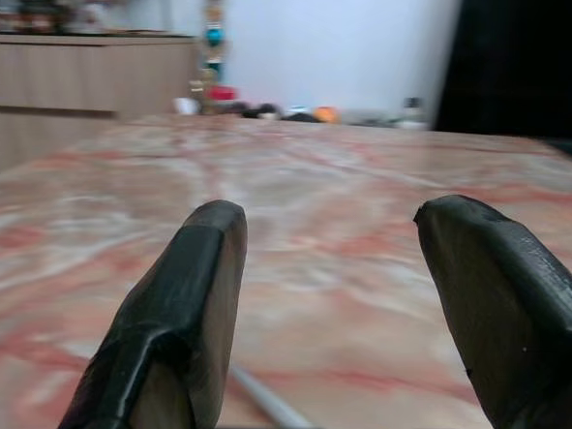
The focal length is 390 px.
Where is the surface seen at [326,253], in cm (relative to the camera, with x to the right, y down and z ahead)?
(3.8, 3.7, 36.5)

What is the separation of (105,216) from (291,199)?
0.216m

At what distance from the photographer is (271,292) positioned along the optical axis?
0.305 metres

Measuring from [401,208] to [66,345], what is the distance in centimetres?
37.3

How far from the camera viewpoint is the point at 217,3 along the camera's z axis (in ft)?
4.402

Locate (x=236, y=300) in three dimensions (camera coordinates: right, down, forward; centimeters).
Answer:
(-1.1, 1.9, 8.4)

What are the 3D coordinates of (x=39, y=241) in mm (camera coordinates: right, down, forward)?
(-237, 26, 362)

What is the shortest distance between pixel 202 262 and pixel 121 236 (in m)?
0.344

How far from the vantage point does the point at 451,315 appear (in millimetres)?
87

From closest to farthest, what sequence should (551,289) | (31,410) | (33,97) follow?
1. (551,289)
2. (31,410)
3. (33,97)

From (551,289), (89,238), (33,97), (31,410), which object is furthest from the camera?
(33,97)

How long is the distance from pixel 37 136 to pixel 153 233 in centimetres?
86.4

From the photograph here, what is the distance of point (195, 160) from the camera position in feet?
2.028

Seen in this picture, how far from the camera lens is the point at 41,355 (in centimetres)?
23.5

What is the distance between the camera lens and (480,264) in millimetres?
73

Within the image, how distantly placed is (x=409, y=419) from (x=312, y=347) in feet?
0.237

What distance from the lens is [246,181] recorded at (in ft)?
1.747

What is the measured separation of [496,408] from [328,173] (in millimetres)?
518

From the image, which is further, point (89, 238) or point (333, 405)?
point (89, 238)

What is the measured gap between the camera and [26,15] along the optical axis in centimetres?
95.9

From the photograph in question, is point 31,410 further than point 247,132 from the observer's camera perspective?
No

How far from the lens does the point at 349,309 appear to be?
11.43 inches
